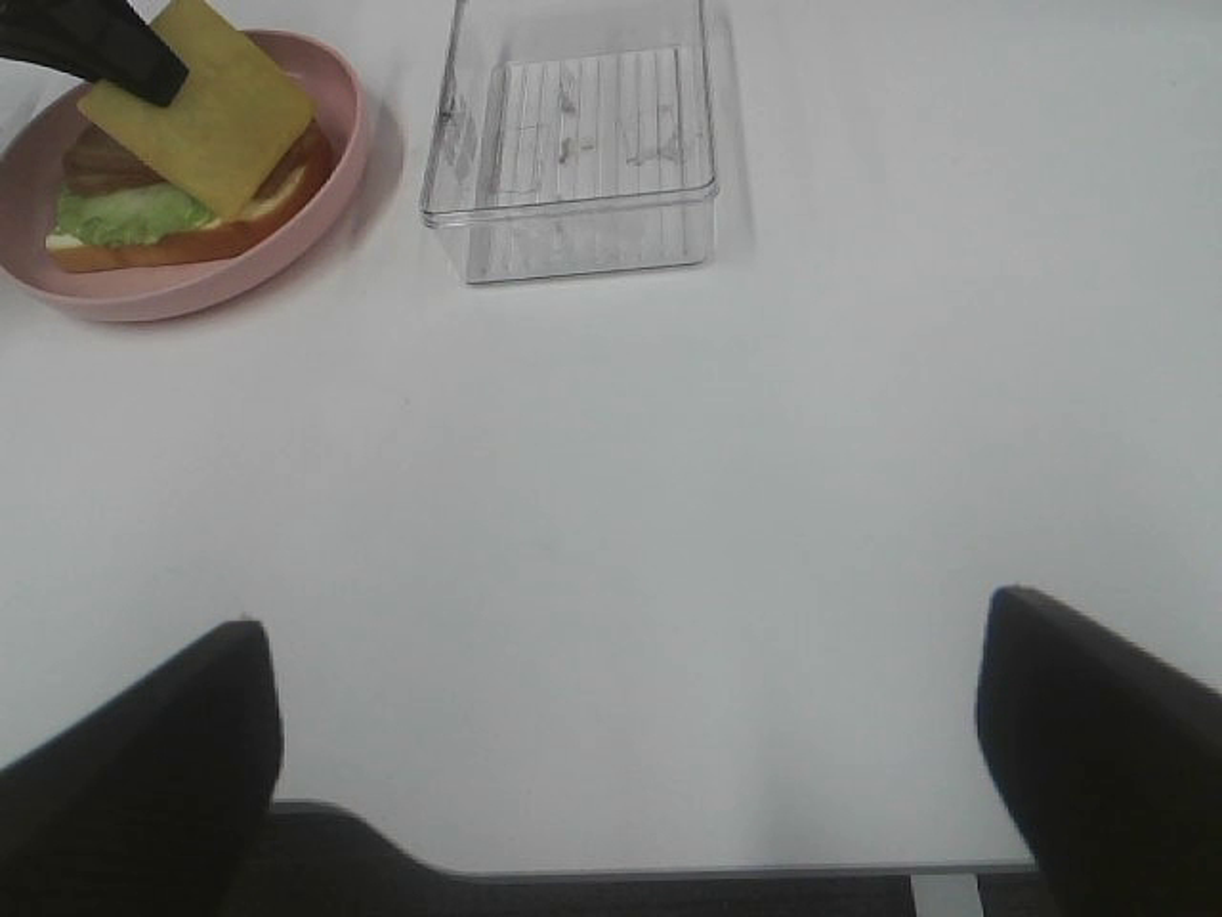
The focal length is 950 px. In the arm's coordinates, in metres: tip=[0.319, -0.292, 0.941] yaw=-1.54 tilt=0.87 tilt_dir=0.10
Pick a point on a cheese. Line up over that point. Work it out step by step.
Cheese: pixel (239, 113)
Where the gripper would land: (647, 840)
Error right in the image: about -0.187 m
Error up in the image: about 0.320 m
Image right, in the arm's axes = (cos(yaw), sin(yaw)) = (cos(-1.54), sin(-1.54)) = (0.031, -1.000)
Image up, in the arm's axes = (-sin(yaw), cos(yaw)) = (1.000, 0.031)
Move = error right * image right + error up * image up = -0.187 * (0.031, -1.000) + 0.320 * (1.000, 0.031) = (0.314, 0.197) m
Target = tip + move = (0.319, -0.292) + (0.314, 0.197) = (0.633, -0.095) m
Length of the move = sqrt(0.314^2 + 0.197^2) = 0.371 m
Lined up before moving (within 0.02 m)? 0.371 >= 0.02, so no
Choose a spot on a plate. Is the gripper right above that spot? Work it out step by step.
Plate: pixel (134, 295)
Where the gripper would land: (647, 840)
Error right in the image: about -0.229 m
Error up in the image: about 0.232 m
Image right, in the arm's axes = (cos(yaw), sin(yaw)) = (cos(-1.54), sin(-1.54)) = (0.031, -1.000)
Image up, in the arm's axes = (-sin(yaw), cos(yaw)) = (1.000, 0.031)
Move = error right * image right + error up * image up = -0.229 * (0.031, -1.000) + 0.232 * (1.000, 0.031) = (0.225, 0.236) m
Target = tip + move = (0.319, -0.292) + (0.225, 0.236) = (0.544, -0.056) m
Length of the move = sqrt(0.225^2 + 0.236^2) = 0.326 m
Lined up (within 0.02 m)? 0.326 >= 0.02, so no
